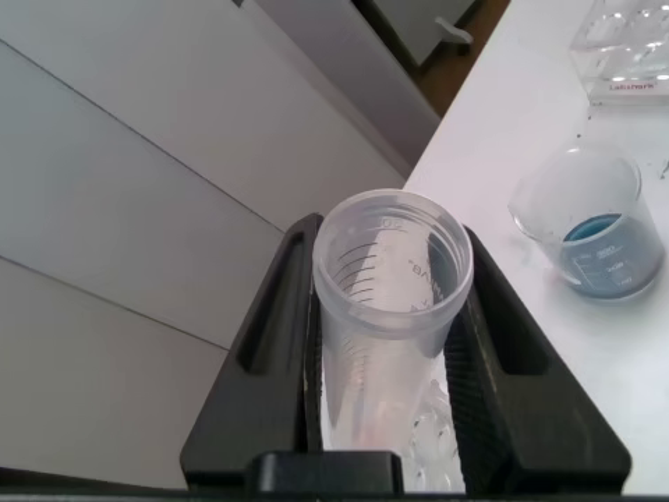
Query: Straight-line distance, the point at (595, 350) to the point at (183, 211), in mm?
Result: Looks like 1054 mm.
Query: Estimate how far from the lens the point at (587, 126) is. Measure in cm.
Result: Its depth is about 43.1 cm.
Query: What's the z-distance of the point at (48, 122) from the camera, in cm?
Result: Somewhere near 96.8 cm.
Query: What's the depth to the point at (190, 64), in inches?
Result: Close to 37.5 in.
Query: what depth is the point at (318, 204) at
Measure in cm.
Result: Approximately 129.5 cm.
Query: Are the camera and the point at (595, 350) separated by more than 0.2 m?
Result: yes
